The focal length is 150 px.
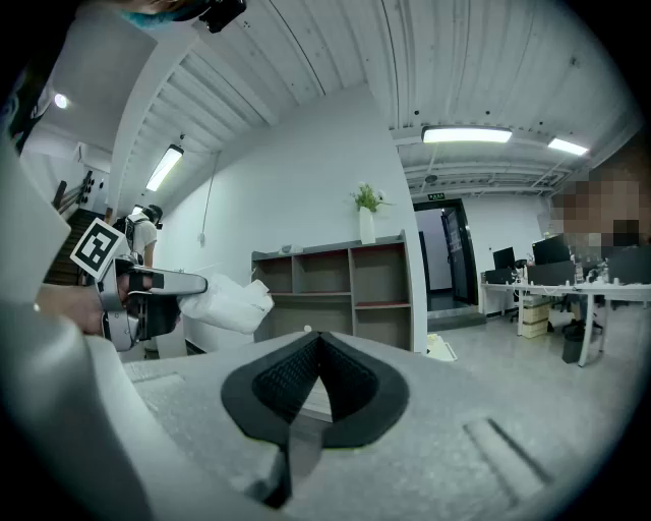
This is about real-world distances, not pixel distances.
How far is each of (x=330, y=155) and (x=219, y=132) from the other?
1752 millimetres

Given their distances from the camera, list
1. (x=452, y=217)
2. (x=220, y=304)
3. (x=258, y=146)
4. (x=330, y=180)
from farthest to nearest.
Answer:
(x=452, y=217) → (x=258, y=146) → (x=330, y=180) → (x=220, y=304)

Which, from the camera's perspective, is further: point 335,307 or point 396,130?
point 396,130

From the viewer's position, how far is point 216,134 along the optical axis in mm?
1452

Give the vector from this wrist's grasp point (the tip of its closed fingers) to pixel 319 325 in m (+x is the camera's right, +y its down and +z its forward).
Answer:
(-0.022, 0.335, 0.755)

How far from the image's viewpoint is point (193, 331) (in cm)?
126.8

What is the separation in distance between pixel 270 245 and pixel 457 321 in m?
3.409

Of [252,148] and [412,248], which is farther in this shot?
[252,148]

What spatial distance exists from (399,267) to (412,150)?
7.176ft

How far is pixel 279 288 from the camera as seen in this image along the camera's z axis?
0.979 meters

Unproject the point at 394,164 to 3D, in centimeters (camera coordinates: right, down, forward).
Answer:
(42.3, -57.9, 80.8)

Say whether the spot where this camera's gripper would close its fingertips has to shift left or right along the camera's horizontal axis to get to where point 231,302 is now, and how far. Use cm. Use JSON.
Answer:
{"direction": "left", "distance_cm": 12.9}

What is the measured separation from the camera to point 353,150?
916 mm

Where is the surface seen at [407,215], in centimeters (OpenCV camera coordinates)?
(44.4, -23.6, 75.6)

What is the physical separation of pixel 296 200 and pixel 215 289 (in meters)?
0.949

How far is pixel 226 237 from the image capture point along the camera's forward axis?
4.226 feet

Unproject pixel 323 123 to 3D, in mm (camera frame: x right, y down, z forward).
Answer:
(-8, -1135, 1046)

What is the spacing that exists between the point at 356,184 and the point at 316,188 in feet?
0.877

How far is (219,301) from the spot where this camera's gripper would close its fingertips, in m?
0.164

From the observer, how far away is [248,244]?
1.154 m

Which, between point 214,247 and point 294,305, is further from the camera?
point 214,247

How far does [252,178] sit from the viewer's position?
49.46 inches

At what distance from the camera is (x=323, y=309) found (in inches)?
34.02

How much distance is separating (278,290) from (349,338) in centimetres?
95.2

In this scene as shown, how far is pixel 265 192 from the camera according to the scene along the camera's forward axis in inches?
45.56

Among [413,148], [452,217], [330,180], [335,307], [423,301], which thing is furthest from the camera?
[452,217]

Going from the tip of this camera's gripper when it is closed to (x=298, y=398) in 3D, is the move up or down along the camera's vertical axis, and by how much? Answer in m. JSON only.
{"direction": "down", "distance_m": 0.038}
